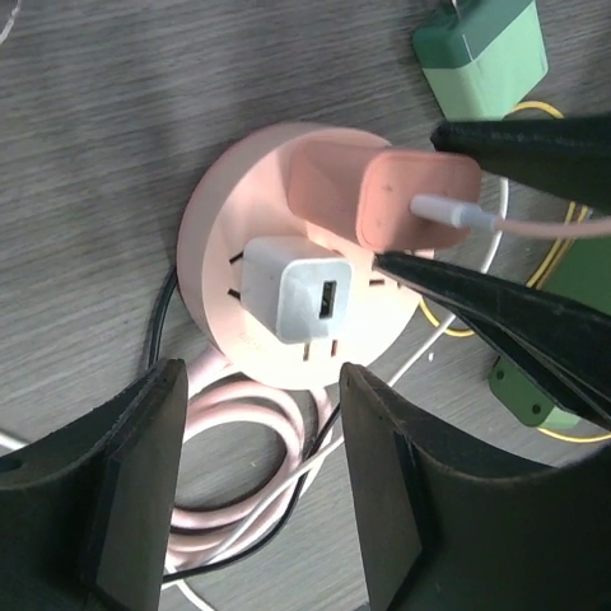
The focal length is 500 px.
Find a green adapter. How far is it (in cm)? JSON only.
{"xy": [480, 51], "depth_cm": 18.3}
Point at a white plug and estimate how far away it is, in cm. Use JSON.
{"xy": [295, 283], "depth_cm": 14.6}
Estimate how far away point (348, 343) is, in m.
0.20
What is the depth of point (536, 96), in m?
0.24
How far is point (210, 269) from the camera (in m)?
0.17
